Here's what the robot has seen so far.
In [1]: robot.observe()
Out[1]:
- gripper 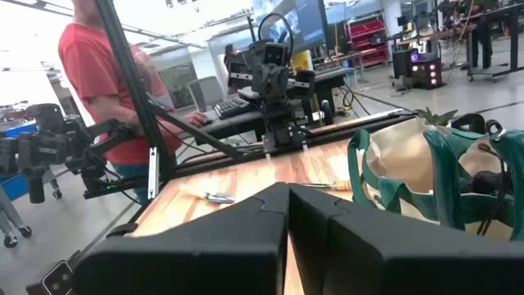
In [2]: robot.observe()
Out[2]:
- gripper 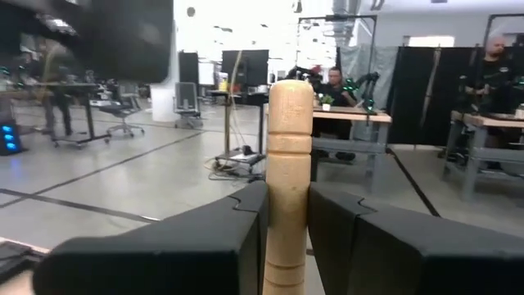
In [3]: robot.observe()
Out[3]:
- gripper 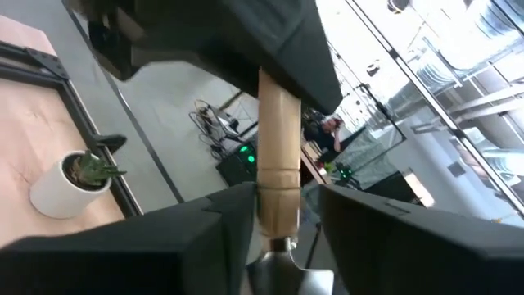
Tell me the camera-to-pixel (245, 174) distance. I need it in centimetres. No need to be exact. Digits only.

290

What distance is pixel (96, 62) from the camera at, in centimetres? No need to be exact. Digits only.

237

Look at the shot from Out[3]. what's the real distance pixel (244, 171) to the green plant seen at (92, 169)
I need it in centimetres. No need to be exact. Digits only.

251

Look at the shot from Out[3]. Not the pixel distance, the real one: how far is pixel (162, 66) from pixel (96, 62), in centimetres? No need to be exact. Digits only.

125

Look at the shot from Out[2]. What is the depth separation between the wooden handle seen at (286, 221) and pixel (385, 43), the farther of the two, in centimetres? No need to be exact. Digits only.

430

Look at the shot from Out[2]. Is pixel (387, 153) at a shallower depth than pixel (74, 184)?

no

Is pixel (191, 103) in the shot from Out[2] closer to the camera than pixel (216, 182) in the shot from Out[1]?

no

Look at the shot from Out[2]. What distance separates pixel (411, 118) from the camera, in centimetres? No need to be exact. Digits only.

438

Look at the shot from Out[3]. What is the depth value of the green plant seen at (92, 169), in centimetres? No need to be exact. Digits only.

40

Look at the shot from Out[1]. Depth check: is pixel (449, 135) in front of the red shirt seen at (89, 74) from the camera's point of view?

yes

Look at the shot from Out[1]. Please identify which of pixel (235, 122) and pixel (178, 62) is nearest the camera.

pixel (235, 122)

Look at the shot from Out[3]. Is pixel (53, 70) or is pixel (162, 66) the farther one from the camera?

pixel (162, 66)

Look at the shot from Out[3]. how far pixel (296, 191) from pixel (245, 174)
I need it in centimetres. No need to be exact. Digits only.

282

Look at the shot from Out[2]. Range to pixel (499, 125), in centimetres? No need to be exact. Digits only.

241

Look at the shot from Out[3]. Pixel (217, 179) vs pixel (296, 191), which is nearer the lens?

pixel (296, 191)

